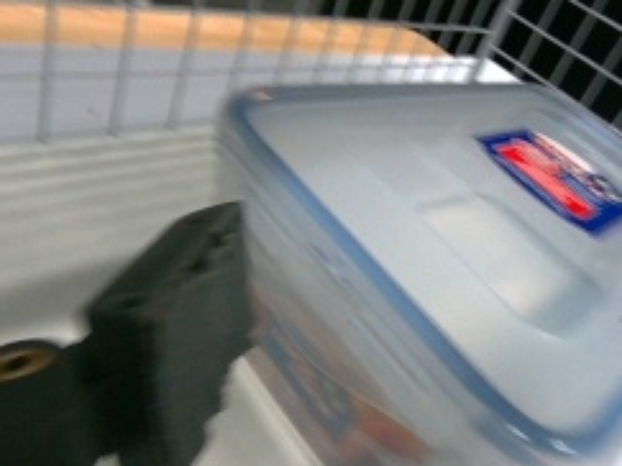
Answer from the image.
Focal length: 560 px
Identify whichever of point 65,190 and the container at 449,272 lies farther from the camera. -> point 65,190
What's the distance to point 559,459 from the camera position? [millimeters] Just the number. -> 99
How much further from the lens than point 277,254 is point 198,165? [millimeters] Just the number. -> 103
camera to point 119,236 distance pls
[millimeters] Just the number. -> 196
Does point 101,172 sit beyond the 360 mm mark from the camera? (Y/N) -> N
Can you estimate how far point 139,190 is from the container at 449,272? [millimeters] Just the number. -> 133
